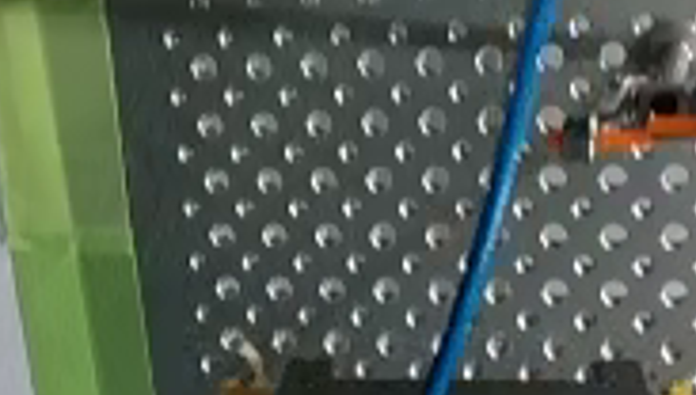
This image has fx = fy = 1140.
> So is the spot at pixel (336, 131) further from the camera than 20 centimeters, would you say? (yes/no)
Yes
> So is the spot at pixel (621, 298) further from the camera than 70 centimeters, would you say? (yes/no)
No
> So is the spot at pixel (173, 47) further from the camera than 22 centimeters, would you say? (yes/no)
Yes
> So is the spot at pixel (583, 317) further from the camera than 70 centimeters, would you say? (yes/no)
No
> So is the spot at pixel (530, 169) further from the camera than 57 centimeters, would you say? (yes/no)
No
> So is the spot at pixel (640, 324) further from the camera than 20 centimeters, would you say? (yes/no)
Yes
